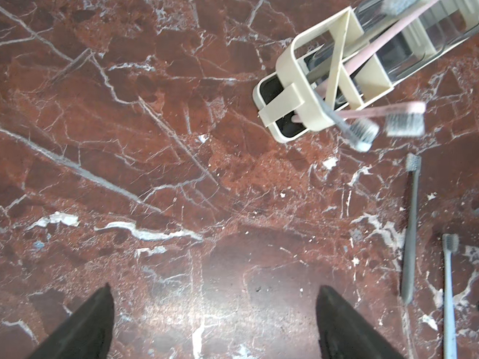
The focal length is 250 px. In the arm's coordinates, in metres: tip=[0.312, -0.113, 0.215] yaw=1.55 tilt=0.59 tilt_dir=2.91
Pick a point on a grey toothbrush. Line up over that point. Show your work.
Grey toothbrush: pixel (413, 161)
Where the gripper would land: (189, 224)
Offset right in the picture: about 0.305 m
Offset up in the picture: about 0.075 m
Picture right, in the arm's axes = (cos(yaw), sin(yaw)) = (cos(1.55), sin(1.55)) = (0.021, 1.000)
Picture up, in the arm's axes = (-sin(yaw), cos(yaw)) = (-1.000, 0.021)
Move = offset right * picture right + offset up * picture up = 0.305 * (0.021, 1.000) + 0.075 * (-1.000, 0.021) = (-0.069, 0.307) m
New position = tip + move = (0.312, -0.113) + (-0.069, 0.307) = (0.243, 0.194) m
Distance to move = sqrt((-0.069)^2 + 0.307^2) = 0.315 m
Already lined up (within 0.02 m)? 0.315 >= 0.02, so no
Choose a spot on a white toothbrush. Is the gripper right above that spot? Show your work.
White toothbrush: pixel (450, 239)
Where the gripper would land: (189, 224)
Offset right in the picture: about 0.354 m
Offset up in the picture: about -0.024 m
Picture right, in the arm's axes = (cos(yaw), sin(yaw)) = (cos(1.55), sin(1.55)) = (0.021, 1.000)
Picture up, in the arm's axes = (-sin(yaw), cos(yaw)) = (-1.000, 0.021)
Move = offset right * picture right + offset up * picture up = 0.354 * (0.021, 1.000) + (-0.024) * (-1.000, 0.021) = (0.031, 0.353) m
New position = tip + move = (0.312, -0.113) + (0.031, 0.353) = (0.343, 0.240) m
Distance to move = sqrt(0.031^2 + 0.353^2) = 0.354 m
Lined up (within 0.02 m)? 0.354 >= 0.02, so no
